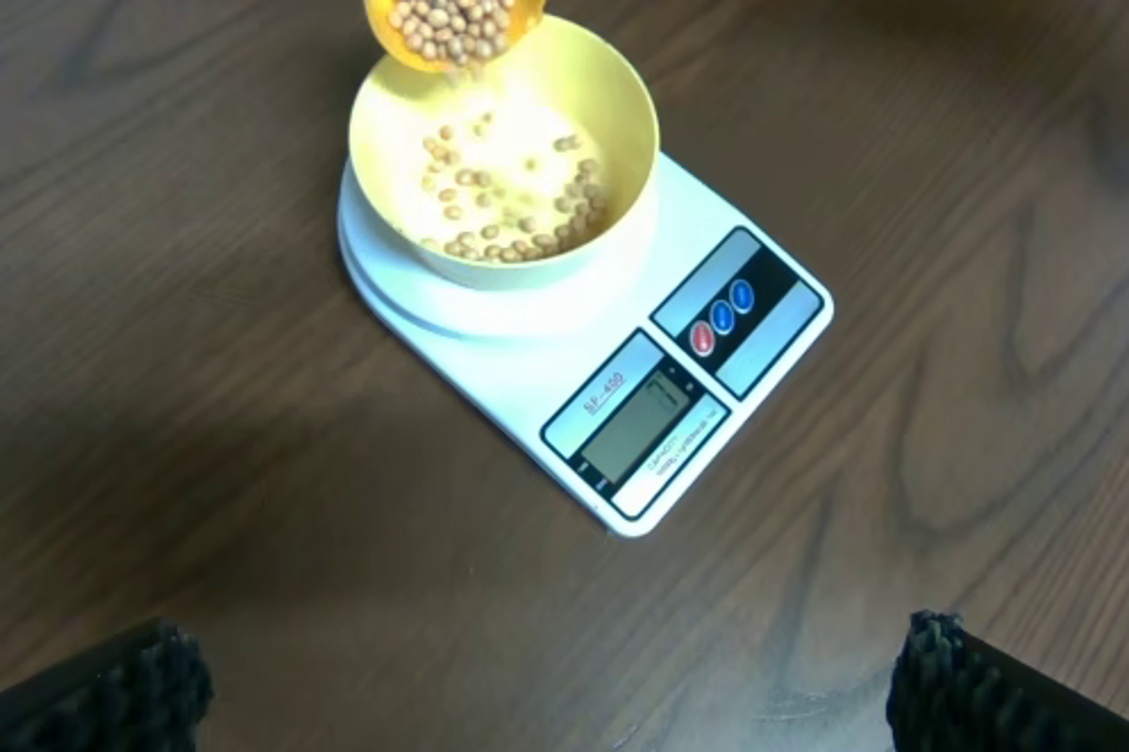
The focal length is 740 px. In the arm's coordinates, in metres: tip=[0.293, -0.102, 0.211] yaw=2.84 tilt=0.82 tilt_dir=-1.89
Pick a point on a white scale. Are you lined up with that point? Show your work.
White scale: at (623, 362)
Spot straight below the gripper: (542, 679)
Offset right in the image ≈ 0.034 m
Offset up in the image ≈ 0.130 m
Image right, in the arm's axes = (cos(yaw), sin(yaw)) = (cos(2.84), sin(2.84)) = (-0.955, 0.297)
Image up, in the arm's axes = (-sin(yaw), cos(yaw)) = (-0.297, -0.955)
Move = offset right * image right + offset up * image up = 0.034 * (-0.955, 0.297) + 0.130 * (-0.297, -0.955) = (-0.071, -0.114) m
New position = tip + move = (0.293, -0.102) + (-0.071, -0.114) = (0.222, -0.216) m
Length of the move = sqrt((-0.071)^2 + (-0.114)^2) = 0.134 m
Lined up (within 0.02 m)? 0.134 >= 0.02, so no
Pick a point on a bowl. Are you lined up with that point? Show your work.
Bowl: at (562, 85)
Spot straight below the gripper: (542, 679)
Offset right in the image ≈ 0.005 m
Offset up in the image ≈ 0.242 m
Image right, in the arm's axes = (cos(yaw), sin(yaw)) = (cos(2.84), sin(2.84)) = (-0.955, 0.297)
Image up, in the arm's axes = (-sin(yaw), cos(yaw)) = (-0.297, -0.955)
Move = offset right * image right + offset up * image up = 0.005 * (-0.955, 0.297) + 0.242 * (-0.297, -0.955) = (-0.077, -0.230) m
New position = tip + move = (0.293, -0.102) + (-0.077, -0.230) = (0.216, -0.332) m
Length of the move = sqrt((-0.077)^2 + (-0.230)^2) = 0.243 m
Lined up (within 0.02 m)? 0.243 >= 0.02, so no
